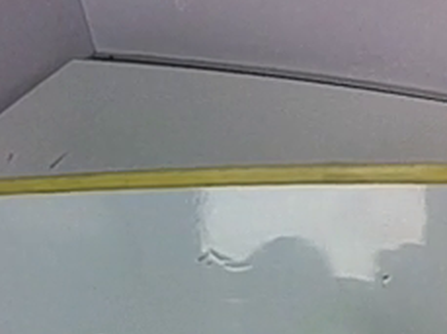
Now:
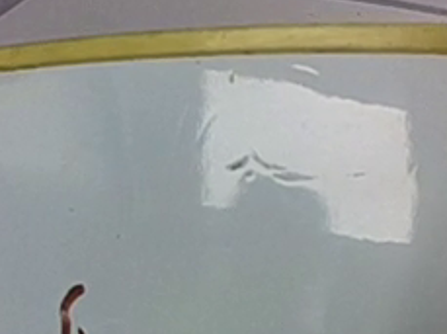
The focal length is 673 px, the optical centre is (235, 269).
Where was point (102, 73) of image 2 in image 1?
[113, 196]
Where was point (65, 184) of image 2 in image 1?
[91, 269]
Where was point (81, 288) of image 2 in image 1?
out of view
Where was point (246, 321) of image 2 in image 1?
out of view
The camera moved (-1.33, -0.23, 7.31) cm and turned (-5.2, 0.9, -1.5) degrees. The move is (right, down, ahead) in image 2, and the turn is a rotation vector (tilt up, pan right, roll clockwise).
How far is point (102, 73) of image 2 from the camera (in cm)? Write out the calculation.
In image 1: (113, 196)
Lens distortion: too large to triangulate
Depth ≈ 13.4 cm
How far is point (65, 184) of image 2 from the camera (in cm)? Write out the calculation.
In image 1: (91, 269)
Lens distortion: too large to triangulate
Depth ≈ 14.3 cm
